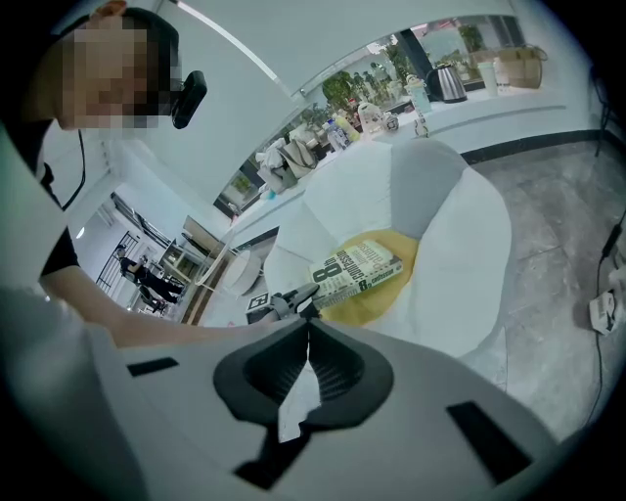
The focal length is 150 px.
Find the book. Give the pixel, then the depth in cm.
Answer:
(357, 273), 39.5 cm

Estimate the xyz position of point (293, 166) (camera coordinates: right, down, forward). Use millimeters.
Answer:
(-129, -568, 960)

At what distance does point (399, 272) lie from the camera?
1.206 feet

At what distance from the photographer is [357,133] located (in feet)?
2.598

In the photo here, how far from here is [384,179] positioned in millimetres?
484

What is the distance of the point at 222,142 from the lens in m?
1.075

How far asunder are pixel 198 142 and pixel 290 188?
1150 millimetres

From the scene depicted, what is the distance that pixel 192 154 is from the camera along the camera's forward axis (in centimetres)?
120.2

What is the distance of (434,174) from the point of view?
1.083ft

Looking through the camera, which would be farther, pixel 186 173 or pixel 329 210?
pixel 186 173

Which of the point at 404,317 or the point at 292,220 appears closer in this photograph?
the point at 404,317

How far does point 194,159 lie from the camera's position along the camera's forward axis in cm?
125.3

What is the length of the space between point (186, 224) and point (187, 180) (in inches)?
36.38

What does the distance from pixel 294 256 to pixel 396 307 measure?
0.463m

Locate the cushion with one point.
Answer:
(387,298)

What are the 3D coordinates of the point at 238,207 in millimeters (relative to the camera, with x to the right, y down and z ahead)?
(-1090, -583, 2002)

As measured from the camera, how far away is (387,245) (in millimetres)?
459

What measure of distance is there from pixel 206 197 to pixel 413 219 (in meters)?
2.316

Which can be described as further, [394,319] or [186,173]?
[186,173]
